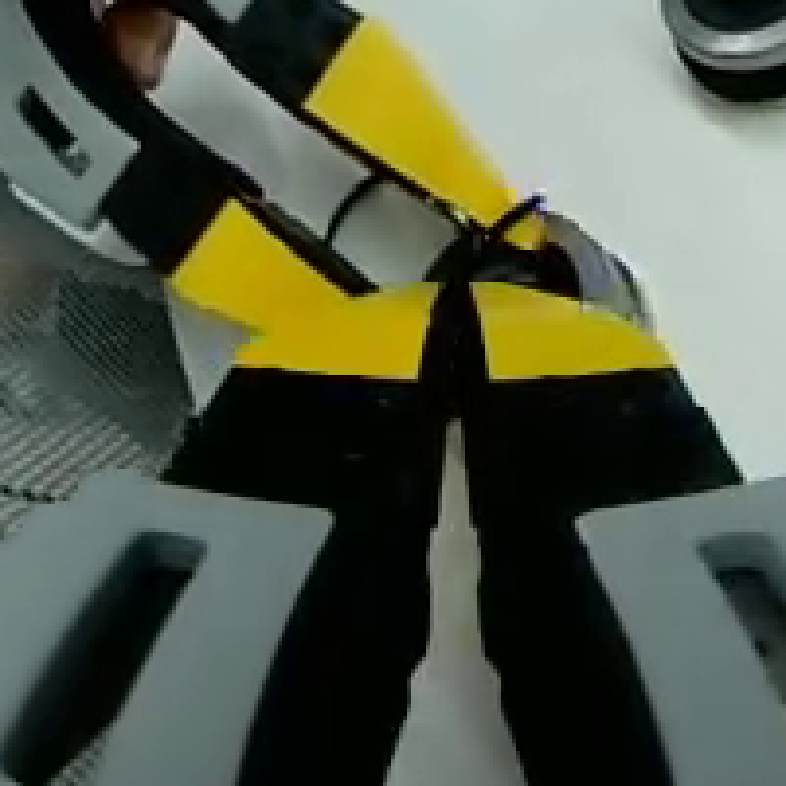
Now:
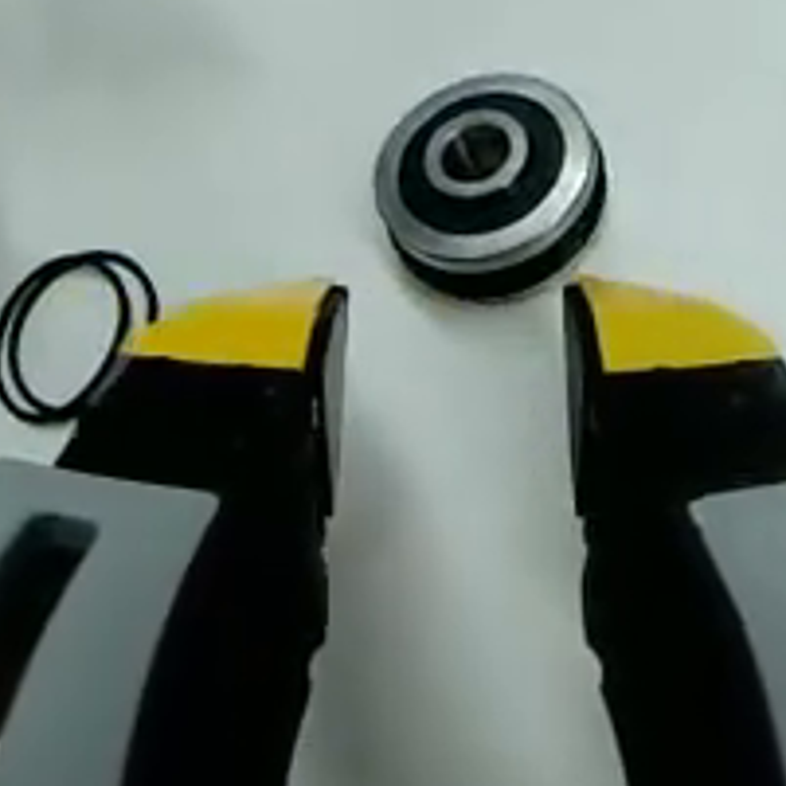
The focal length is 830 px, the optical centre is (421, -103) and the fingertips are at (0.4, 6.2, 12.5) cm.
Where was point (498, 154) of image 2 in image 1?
out of view
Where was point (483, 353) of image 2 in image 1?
[778, 153]
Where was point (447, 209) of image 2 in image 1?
[732, 10]
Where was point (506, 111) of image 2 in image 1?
out of view
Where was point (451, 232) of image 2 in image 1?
[738, 31]
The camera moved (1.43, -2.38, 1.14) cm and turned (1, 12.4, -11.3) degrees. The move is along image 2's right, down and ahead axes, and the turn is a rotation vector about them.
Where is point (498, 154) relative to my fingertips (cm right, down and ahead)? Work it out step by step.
In image 1: out of view, so can't triangulate
Estimated depth ≈ 14.8 cm
Right of the camera ≈ 1.4 cm
Down from the camera ≈ 4.8 cm
From the fingertips = (right, down, depth) - fingertips = (1.4, 4.8, 14.8) - (0.4, 6.2, 12.5) = (1.0, -1.4, 2.3) cm
Between the fingers? no
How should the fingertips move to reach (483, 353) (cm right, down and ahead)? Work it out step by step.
In image 1: (778, 153)
Lens distortion: too large to triangulate
Estimated depth ≈ 13.2 cm
Right of the camera ≈ 1.1 cm
Down from the camera ≈ 8.1 cm
From the fingertips = (right, down, depth) - fingertips = (1.1, 8.1, 13.2) - (0.4, 6.2, 12.5) = (0.7, 1.9, 0.7) cm
Between the fingers? no
